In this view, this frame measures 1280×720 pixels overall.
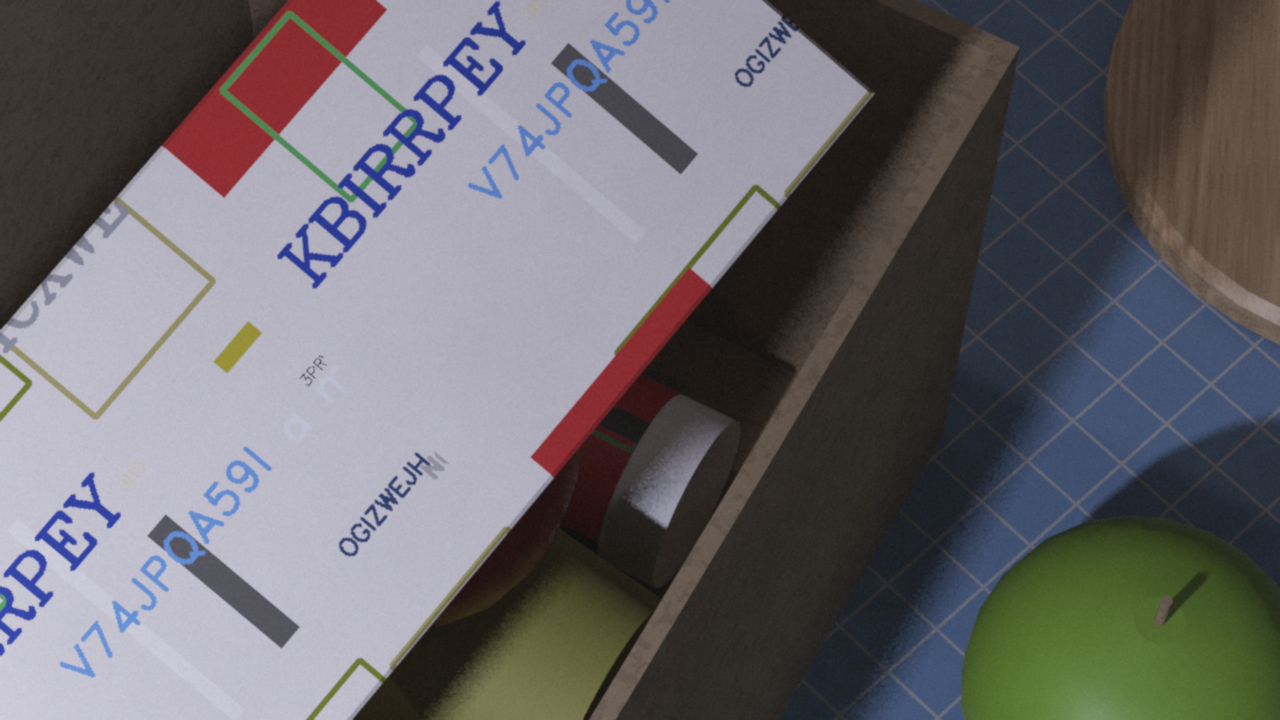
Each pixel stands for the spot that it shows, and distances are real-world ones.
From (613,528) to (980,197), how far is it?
0.405 feet

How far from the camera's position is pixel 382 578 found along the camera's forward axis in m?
0.65

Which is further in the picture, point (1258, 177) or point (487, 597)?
point (1258, 177)

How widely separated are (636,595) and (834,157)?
0.11 metres

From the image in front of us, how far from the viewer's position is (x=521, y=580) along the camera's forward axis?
79.2 centimetres

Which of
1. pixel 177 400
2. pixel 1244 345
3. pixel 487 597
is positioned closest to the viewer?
pixel 177 400

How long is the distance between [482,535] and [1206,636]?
0.687 ft

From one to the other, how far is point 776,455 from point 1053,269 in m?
0.24

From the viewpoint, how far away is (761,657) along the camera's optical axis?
0.80m

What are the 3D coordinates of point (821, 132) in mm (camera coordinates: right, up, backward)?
(34, 42, -670)

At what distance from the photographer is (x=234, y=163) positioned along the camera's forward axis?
654mm

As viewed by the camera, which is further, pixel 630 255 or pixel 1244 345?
pixel 1244 345

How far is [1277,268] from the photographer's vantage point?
0.91 m

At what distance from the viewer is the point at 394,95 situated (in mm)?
659

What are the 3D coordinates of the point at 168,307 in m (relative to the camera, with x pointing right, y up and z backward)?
(-0.085, 0.009, -0.650)

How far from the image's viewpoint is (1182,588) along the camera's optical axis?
0.80m

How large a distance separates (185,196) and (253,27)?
0.26 m

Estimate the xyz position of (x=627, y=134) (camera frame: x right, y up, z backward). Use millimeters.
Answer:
(-2, 42, -665)

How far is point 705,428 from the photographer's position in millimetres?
849

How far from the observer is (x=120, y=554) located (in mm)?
645

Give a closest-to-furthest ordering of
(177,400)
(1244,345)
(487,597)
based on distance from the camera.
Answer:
(177,400) → (487,597) → (1244,345)

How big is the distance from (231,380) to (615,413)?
20.9 centimetres
